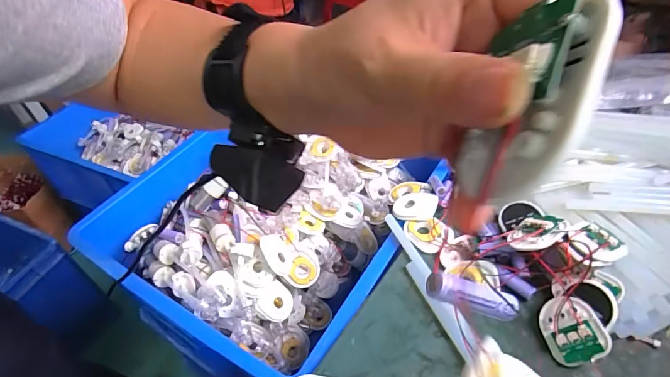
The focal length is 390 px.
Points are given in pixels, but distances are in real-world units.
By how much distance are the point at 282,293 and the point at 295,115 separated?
0.398 metres

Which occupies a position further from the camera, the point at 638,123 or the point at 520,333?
the point at 638,123

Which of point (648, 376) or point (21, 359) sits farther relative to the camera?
point (21, 359)

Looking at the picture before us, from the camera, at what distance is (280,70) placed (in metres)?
0.178

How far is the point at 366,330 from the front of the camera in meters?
0.411

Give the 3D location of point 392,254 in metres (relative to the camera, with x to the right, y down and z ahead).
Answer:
(0.073, 0.083, 0.500)

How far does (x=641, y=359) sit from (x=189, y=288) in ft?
1.611

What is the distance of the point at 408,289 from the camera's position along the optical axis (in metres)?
0.443

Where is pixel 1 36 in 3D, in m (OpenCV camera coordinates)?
(-0.162, -0.074, 0.192)

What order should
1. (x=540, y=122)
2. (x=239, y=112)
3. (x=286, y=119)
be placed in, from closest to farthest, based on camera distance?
(x=540, y=122) → (x=286, y=119) → (x=239, y=112)

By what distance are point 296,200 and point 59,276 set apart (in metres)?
0.838

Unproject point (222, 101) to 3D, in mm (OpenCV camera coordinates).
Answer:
(-63, -48, 220)

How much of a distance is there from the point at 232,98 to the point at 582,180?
44.8 cm

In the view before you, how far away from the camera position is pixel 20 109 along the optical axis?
1.772 metres

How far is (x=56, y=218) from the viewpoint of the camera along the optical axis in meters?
1.400

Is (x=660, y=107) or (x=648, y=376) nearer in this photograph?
(x=648, y=376)

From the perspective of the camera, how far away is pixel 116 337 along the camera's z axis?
1129 mm

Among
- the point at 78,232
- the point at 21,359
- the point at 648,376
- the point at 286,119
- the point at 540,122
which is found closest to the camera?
the point at 540,122

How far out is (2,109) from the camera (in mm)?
1732

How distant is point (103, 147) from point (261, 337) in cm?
105.3

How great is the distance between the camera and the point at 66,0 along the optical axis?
8.48 inches

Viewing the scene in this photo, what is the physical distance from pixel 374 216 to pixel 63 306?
88.9 cm

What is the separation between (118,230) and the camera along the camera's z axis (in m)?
0.594
